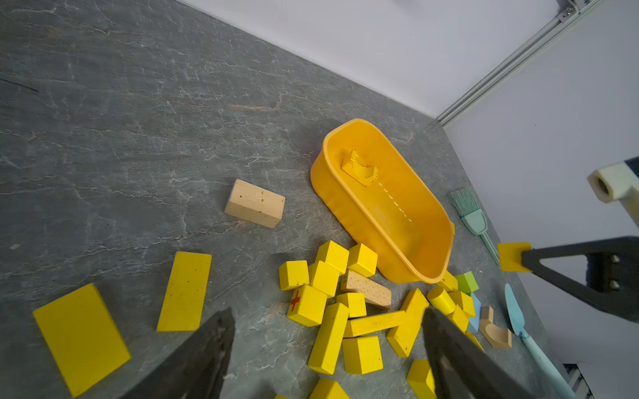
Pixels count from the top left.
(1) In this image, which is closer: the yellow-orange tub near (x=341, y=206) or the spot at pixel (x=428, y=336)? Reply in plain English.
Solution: Comparing the yellow-orange tub near (x=341, y=206) and the spot at pixel (x=428, y=336), the smaller distance from the camera belongs to the spot at pixel (x=428, y=336).
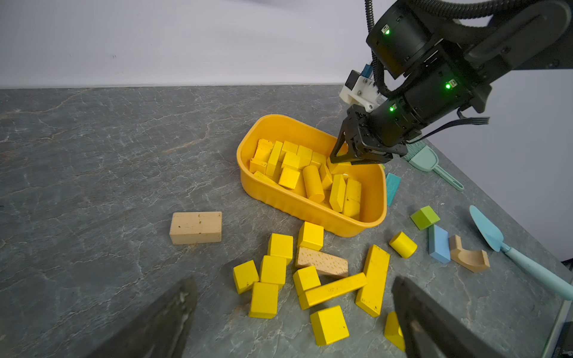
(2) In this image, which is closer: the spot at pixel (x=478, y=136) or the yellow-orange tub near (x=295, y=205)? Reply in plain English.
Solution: Comparing the spot at pixel (x=478, y=136) and the yellow-orange tub near (x=295, y=205), the smaller distance from the camera belongs to the yellow-orange tub near (x=295, y=205).
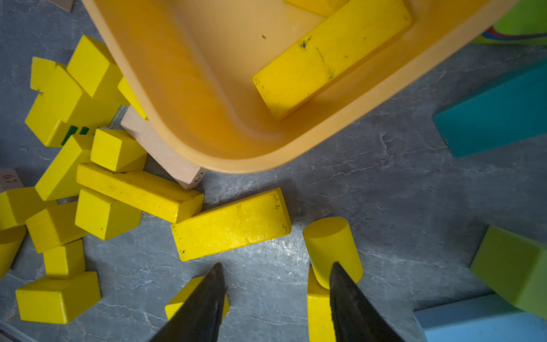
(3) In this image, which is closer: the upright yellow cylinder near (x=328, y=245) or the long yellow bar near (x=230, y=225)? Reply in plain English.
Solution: Comparing the upright yellow cylinder near (x=328, y=245) and the long yellow bar near (x=230, y=225), the smaller distance from the camera belongs to the upright yellow cylinder.
